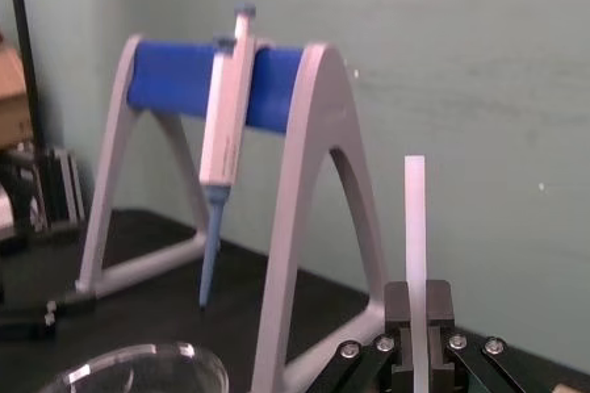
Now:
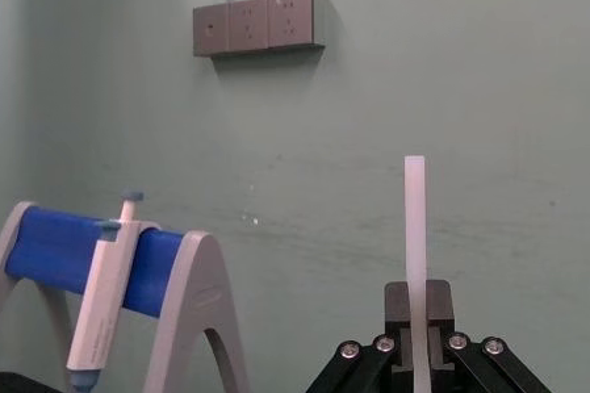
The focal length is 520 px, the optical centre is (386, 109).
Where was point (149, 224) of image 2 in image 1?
[264, 41]
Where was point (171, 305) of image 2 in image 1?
[298, 118]
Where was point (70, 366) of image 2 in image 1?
[202, 179]
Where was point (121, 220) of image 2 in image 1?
[236, 34]
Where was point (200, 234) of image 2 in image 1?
[322, 45]
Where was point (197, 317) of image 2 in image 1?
[324, 133]
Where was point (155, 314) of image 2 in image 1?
[281, 130]
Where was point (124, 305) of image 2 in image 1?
[247, 123]
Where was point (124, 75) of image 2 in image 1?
out of view
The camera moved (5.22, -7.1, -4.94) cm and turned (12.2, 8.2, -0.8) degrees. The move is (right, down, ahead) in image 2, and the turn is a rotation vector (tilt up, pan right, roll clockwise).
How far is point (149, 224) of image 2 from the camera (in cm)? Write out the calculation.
Match in image 1: (264, 41)
Lens distortion: small
With the camera's turn undone = (264, 41) rotated by (-12.2, -8.2, 0.8) degrees = (183, 150)
Shift in y = 150 − 224 = -74 px
Pixels from centre = 150 − 109 = 41 px
Depth = (focal length × move down − pixels from centre × move ahead) ÷ shift = (520 × (-7.1) − 41 × (-4.94)) ÷ (-74) = (-3692 − (-202.54)) ÷ (-74) = -3489.46 ÷ (-74) = 47.2 cm
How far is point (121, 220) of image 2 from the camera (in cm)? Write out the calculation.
Match in image 1: (236, 34)
Lens distortion: small
With the camera's turn undone = (236, 34) rotated by (-12.2, -8.2, 0.8) degrees = (153, 142)
Shift in y = 142 − 220 = -78 px
Pixels from centre = 142 − 109 = 33 px
Depth = (focal length × move down − pixels from centre × move ahead) ÷ shift = (520 × (-7.1) − 33 × (-4.94)) ÷ (-78) = (-3692 − (-163.02)) ÷ (-78) = -3528.98 ÷ (-78) = 45.2 cm
